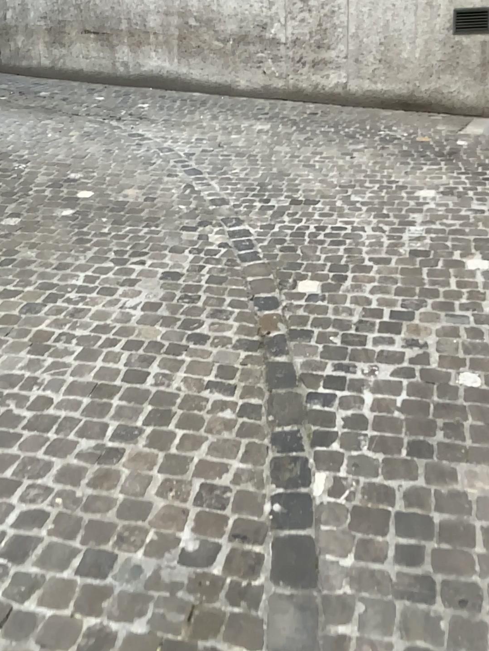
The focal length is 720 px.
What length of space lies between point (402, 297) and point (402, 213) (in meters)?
1.03

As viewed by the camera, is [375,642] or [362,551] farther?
[362,551]

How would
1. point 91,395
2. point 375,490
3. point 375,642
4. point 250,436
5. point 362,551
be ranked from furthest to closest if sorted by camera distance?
point 91,395, point 250,436, point 375,490, point 362,551, point 375,642

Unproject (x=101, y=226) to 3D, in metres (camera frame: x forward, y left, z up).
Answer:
(3.90, 0.78, 0.54)

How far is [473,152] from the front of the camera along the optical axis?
4.84 metres

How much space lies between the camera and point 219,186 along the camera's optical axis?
444cm

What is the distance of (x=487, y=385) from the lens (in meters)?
2.47

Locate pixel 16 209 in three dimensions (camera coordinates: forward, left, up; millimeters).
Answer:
(4165, 1332, 677)

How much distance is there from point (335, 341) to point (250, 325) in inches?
14.3

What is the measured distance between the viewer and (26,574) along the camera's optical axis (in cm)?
185

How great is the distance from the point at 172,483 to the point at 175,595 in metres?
0.39

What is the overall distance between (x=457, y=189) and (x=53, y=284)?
239 centimetres

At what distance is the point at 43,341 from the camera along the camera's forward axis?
2.85 metres

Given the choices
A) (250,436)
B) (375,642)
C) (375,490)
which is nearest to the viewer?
(375,642)

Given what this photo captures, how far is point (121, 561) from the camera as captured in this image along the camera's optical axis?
1.88 metres

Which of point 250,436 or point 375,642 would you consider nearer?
point 375,642

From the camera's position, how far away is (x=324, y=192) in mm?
4279

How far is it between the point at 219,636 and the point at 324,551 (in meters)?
0.36

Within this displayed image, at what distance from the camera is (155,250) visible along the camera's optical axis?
3604mm

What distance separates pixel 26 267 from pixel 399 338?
5.99ft

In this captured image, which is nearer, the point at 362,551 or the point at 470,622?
the point at 470,622

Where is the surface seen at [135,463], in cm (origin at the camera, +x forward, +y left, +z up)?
(221, 33, -42)

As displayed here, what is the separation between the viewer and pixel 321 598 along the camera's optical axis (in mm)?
1764
